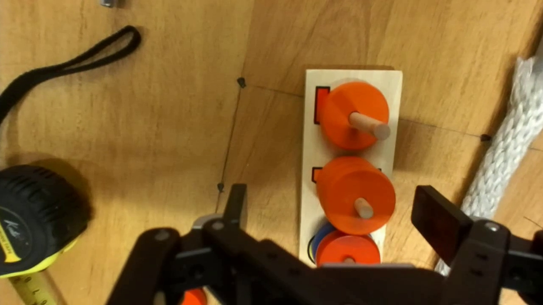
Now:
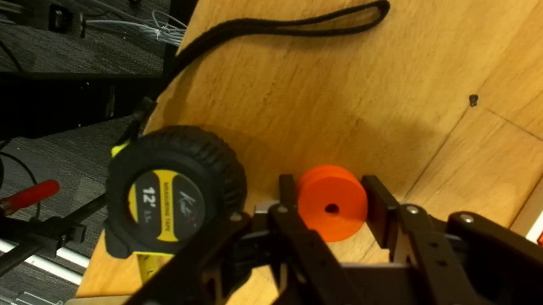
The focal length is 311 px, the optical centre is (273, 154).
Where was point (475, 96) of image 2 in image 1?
[242, 79]
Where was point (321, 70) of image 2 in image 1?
[112, 93]
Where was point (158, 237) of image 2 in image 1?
[5, 260]
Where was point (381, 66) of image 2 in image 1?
[156, 76]
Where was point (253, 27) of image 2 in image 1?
[43, 74]
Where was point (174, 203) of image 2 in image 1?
[5, 230]
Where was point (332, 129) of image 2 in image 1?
[140, 137]
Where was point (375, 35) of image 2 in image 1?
[141, 53]
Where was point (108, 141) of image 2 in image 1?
hidden
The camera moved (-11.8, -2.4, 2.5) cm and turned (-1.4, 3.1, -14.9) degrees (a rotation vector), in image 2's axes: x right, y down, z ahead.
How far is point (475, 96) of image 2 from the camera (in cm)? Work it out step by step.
Same point in image 1: (242, 79)
Lens distortion: small
Without the rotation = (242, 79) rotated by (1.4, -3.1, 14.9) degrees = (246, 63)
Disparity in x = 246 - 475 = -229 px
Pixels from centre = 246 - 273 = -27 px
Depth = (focal length * move right - pixels from centre * move ahead) / disparity = (311 * (-11.8) - (-27) * 2.5) / (-229) = (-3669.8 - (-67.5)) / (-229) = -3602.3 / (-229) = 15.7 cm
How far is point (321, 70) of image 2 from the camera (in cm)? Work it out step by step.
Same point in image 1: (112, 93)
Lens distortion: small
Without the rotation = (112, 93) rotated by (1.4, -3.1, 14.9) degrees = (112, 40)
Disparity in x = 112 - 321 = -209 px
Pixels from centre = 112 - 273 = -161 px
Depth = (focal length * move right - pixels from centre * move ahead) / disparity = (311 * (-11.8) - (-161) * 2.5) / (-209) = (-3669.8 - (-402.5)) / (-209) = -3267.3 / (-209) = 15.6 cm
